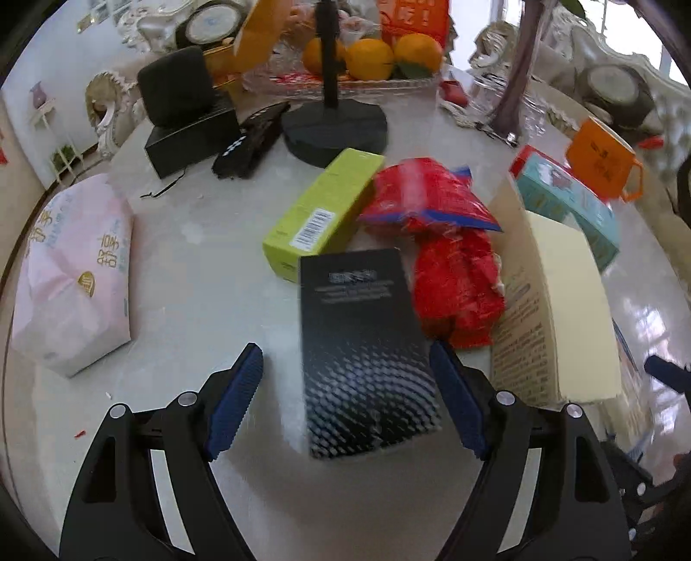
(1) Which is closest to the camera between the lime green box at <322, 216> and the black dotted box at <363, 345>?
Solution: The black dotted box.
(2) Depth to the spot at pixel <338, 209>, please.
Solution: 129 mm.
(3) Using depth, how far is the black dotted box at <363, 345> from the fruit tray at <372, 56>?
Solution: 362 mm.
(4) From the camera, how far is the fruit tray at <372, 56>?
Solution: 256 mm.
(5) What distance separates the red crumpled wrapper at <445, 242> from the camera?
Solution: 104 mm.
(6) In the actual world, the red crumpled wrapper at <445, 242> is how far from the cream box at <562, 302>?
Solution: 56 mm.
(7) What is the depth value of the remote at <251, 143>?
Solution: 205 mm.
